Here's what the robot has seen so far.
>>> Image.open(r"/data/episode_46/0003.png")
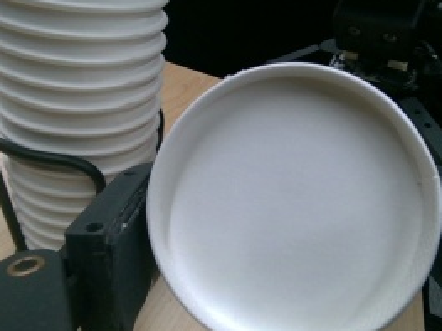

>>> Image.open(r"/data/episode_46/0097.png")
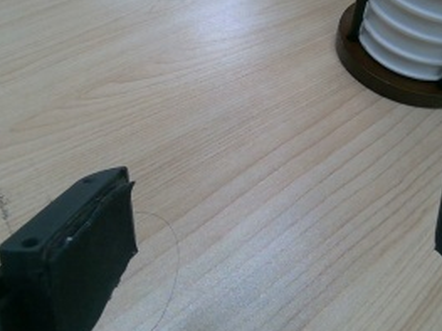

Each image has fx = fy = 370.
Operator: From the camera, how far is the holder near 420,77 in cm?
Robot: 20.5
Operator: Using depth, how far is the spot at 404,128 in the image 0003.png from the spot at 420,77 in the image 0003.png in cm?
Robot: 13.8
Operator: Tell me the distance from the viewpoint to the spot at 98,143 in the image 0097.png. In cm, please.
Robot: 20.5
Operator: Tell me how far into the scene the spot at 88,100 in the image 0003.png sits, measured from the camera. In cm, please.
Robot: 17.8
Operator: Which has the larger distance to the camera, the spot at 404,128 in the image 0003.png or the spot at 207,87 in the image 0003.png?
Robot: spot at 207,87 in the image 0003.png
